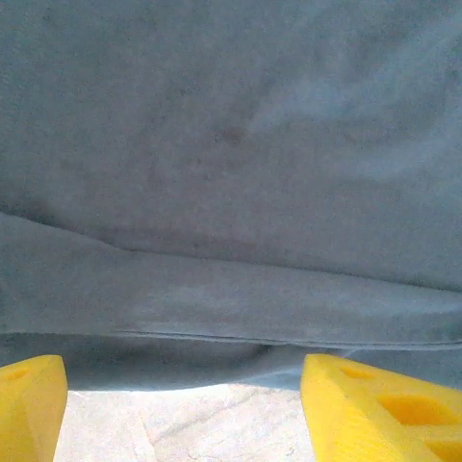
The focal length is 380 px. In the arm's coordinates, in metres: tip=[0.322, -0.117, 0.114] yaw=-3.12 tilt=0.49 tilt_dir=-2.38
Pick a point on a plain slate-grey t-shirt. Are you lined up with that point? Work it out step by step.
Plain slate-grey t-shirt: at (215, 144)
Going straight down, the gripper lands at: (110, 283)
Gap right in the picture ≈ 0.053 m
Gap up in the picture ≈ 0.066 m
Picture right, in the arm's axes = (cos(yaw), sin(yaw)) = (cos(-3.12), sin(-3.12)) = (-1.000, -0.022)
Picture up, in the arm's axes = (-sin(yaw), cos(yaw)) = (0.022, -1.000)
Move = gap right × picture right + gap up × picture up = 0.053 × (-1.000, -0.022) + 0.066 × (0.022, -1.000) = (-0.052, -0.067) m
New position = tip + move = (0.322, -0.117) + (-0.052, -0.067) = (0.270, -0.184) m
Length of the move = √((-0.052)² + (-0.067)²) = 0.085 m
Lined up (within 0.02 m)? 0.085 ≥ 0.02, so no
